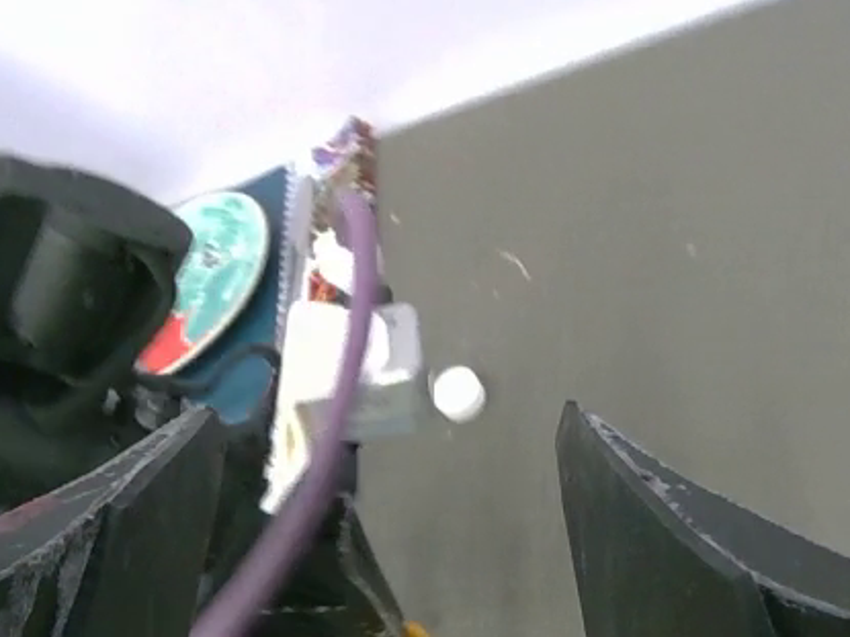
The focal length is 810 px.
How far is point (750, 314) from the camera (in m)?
0.443
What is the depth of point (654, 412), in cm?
43.8
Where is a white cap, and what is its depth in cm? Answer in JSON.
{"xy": [457, 390], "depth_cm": 50.0}
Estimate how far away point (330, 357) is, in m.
0.253
